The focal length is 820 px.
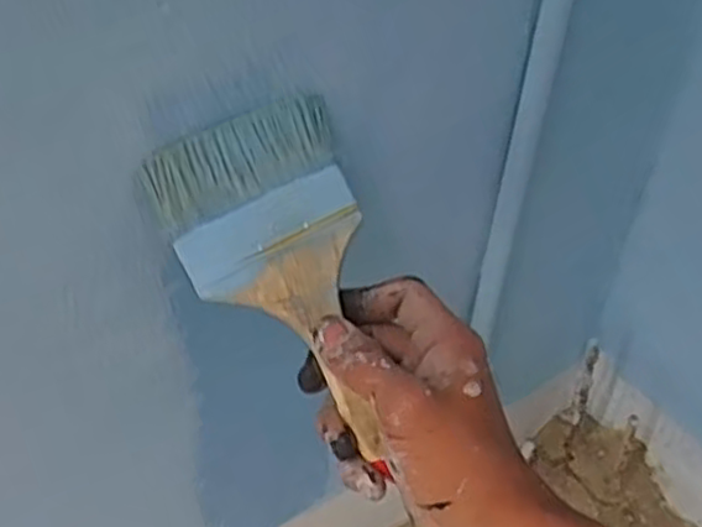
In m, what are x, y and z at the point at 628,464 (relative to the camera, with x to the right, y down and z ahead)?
(0.261, 0.189, 0.767)

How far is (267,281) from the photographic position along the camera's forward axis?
0.40 m

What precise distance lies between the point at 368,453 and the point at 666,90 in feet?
1.27

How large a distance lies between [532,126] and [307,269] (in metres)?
0.19

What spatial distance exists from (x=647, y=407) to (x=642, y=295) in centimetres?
11.1

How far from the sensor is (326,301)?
409mm

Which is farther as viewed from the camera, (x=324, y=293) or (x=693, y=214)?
(x=693, y=214)

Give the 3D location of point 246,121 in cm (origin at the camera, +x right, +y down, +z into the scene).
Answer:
(-5.2, -7.0, 40.2)

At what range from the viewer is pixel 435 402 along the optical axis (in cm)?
36.3

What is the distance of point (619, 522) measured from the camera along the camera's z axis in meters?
0.75

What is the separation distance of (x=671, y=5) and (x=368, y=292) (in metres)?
0.34

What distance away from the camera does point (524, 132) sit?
20.36 inches

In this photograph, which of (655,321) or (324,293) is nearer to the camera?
(324,293)

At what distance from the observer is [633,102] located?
2.092ft

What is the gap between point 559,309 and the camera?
0.76 m

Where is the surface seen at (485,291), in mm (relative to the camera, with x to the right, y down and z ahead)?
(97, 20, 589)

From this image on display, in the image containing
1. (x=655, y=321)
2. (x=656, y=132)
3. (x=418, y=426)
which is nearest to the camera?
(x=418, y=426)

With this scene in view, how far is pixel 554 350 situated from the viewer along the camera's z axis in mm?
768

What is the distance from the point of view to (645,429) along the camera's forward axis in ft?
2.47

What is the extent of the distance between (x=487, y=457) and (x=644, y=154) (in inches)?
14.90

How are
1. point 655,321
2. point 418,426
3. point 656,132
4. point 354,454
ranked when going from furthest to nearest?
point 655,321 > point 656,132 > point 354,454 > point 418,426

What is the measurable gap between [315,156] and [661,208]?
36.9 centimetres

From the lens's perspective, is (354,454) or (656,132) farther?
(656,132)
